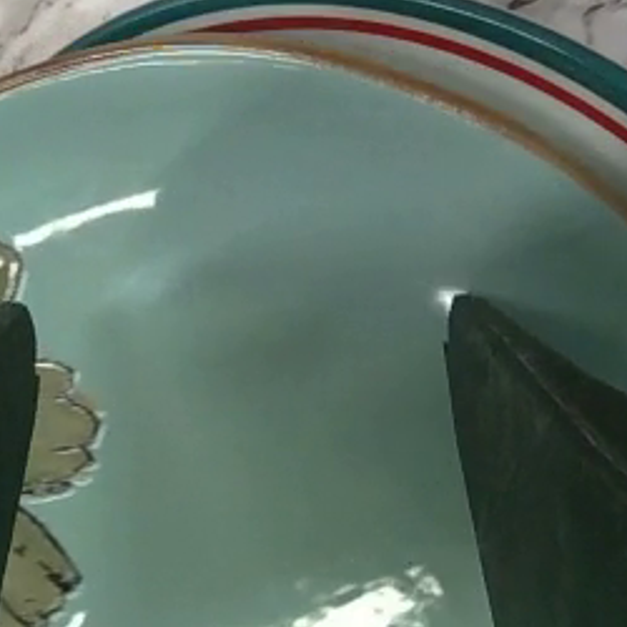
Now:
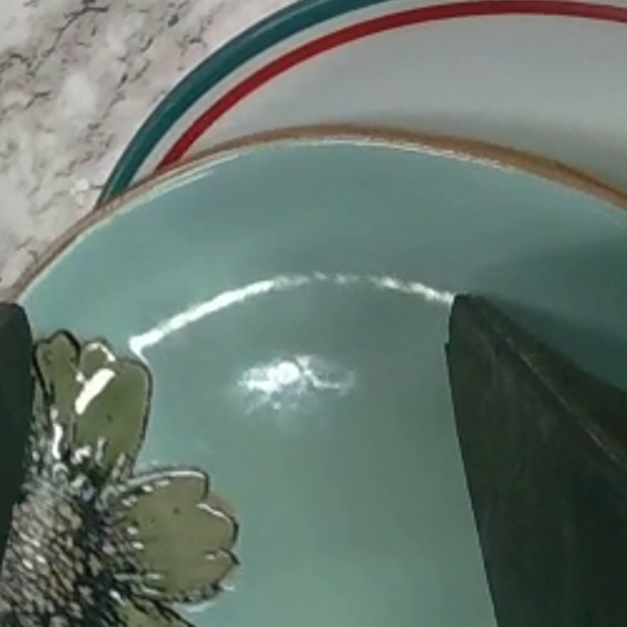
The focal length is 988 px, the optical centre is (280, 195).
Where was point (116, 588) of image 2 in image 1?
out of view
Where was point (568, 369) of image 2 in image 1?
on the gripper
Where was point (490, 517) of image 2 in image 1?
on the gripper
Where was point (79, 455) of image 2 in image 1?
out of view
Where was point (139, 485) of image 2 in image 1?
out of view
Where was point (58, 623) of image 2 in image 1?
out of view
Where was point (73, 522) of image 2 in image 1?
out of view
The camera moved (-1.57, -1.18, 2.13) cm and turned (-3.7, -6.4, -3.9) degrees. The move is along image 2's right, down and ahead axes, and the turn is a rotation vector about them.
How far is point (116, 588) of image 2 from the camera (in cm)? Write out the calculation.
Same point in image 1: out of view, so can't triangulate
Depth ≈ 19.5 cm
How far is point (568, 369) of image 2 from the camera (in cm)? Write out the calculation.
Same point in image 1: it moves with the camera, so can't triangulate
Depth ≈ 11.1 cm
